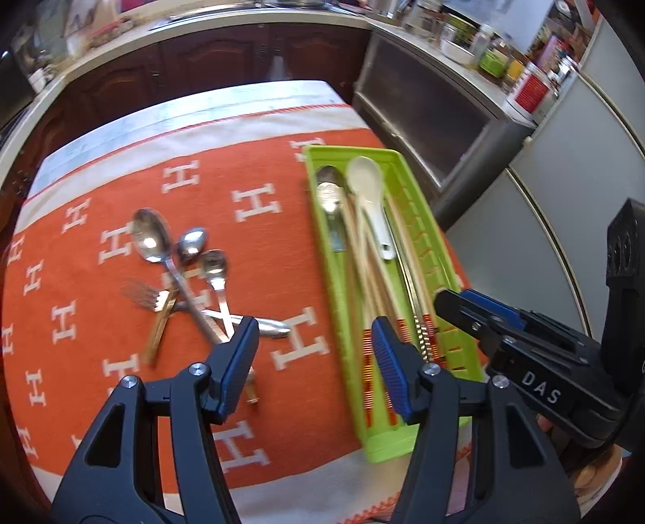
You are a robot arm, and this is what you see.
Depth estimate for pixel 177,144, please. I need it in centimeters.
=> Roughly 29.3 cm.
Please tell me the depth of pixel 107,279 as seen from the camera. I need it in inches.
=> Somewhere near 7.7 in.
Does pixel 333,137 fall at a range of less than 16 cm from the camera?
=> No.
